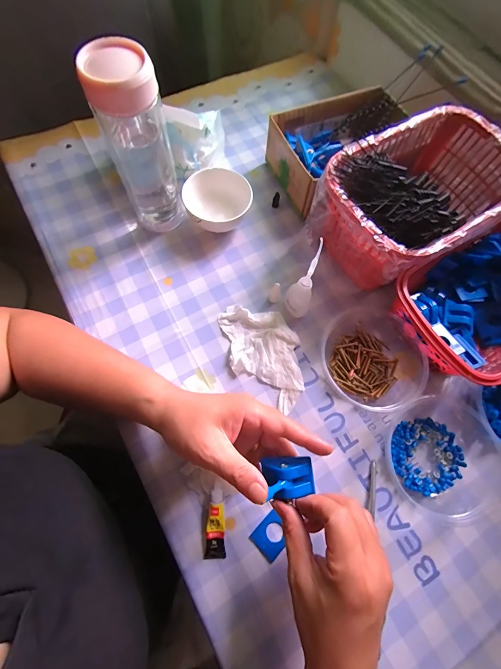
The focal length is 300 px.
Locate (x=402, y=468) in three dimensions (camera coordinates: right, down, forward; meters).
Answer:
(0.161, 0.142, 0.315)

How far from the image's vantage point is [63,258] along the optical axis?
0.392 meters

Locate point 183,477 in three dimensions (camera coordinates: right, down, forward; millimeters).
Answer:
(-69, 149, 310)

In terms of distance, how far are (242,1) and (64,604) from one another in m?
0.992

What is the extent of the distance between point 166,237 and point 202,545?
0.363 m

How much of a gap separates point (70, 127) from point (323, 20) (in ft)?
1.508

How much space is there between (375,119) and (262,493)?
0.486 m

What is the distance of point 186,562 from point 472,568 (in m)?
0.282

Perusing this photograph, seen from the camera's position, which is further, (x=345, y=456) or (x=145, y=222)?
(x=145, y=222)

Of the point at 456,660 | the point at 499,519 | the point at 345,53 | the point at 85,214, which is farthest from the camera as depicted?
the point at 345,53

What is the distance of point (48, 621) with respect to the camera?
0.184 metres

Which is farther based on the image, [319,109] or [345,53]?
[345,53]

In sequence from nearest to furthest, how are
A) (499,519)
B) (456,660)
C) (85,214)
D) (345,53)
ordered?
(456,660) → (499,519) → (85,214) → (345,53)

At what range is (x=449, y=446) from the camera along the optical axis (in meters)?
0.323

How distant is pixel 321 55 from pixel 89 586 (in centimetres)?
79.5

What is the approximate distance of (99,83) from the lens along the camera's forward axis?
0.822ft

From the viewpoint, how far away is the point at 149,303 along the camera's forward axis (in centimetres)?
37.7

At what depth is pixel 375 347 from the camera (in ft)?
1.167

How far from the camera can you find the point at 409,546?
298 mm

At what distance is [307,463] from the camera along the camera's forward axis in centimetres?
25.4

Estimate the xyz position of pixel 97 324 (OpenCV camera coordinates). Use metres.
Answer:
(-0.184, -0.012, 0.361)

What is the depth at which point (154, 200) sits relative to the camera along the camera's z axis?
0.405m
